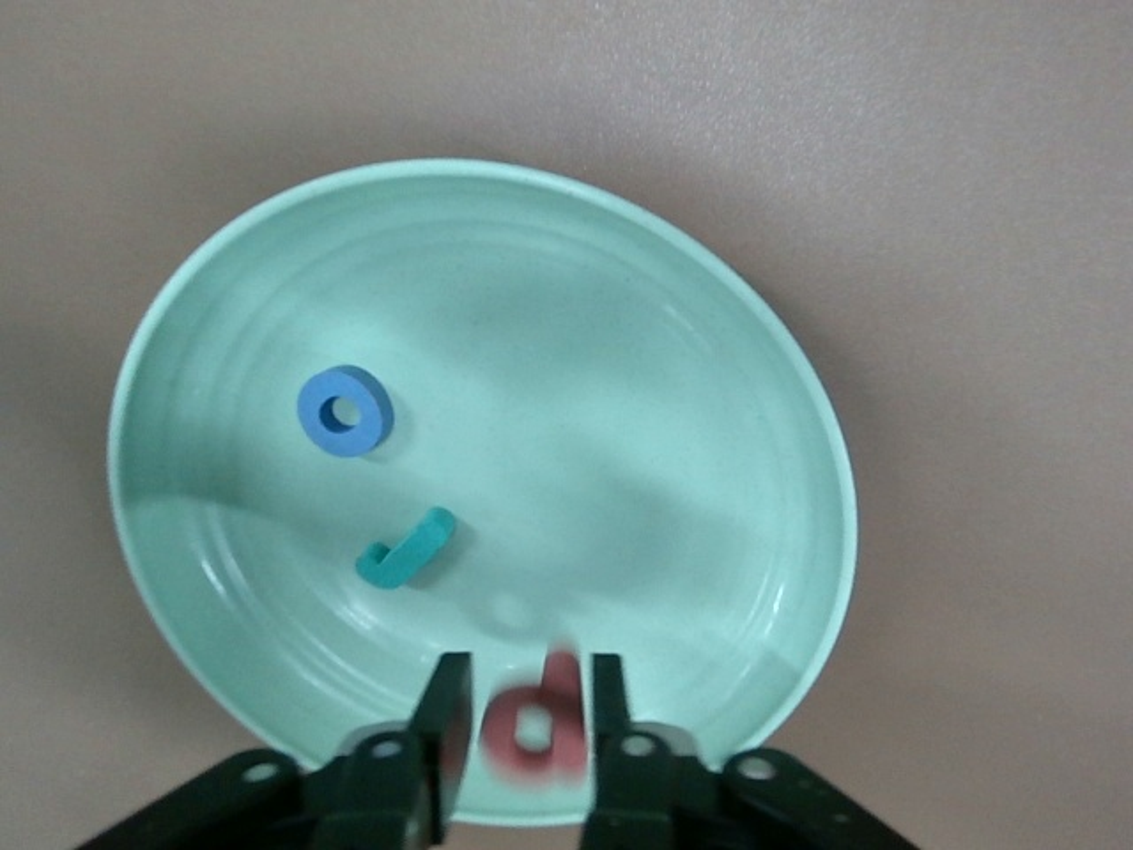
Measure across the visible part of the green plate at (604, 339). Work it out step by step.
Real size ≈ 19.2 cm
Edges: (128, 354), (840, 624)
Size in the image = √((840 − 128)² + (624 − 354)²) = 761 px
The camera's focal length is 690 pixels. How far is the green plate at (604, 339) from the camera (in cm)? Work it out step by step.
Distance = focal length × real size / size in the image = 690 × 19.2 / 761 = 17.4 cm
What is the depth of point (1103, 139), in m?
0.15
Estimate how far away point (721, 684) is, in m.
0.20
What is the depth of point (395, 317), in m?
0.18
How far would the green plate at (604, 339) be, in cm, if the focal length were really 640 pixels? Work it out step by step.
Distance = focal length × real size / size in the image = 640 × 19.2 / 761 = 16.1 cm
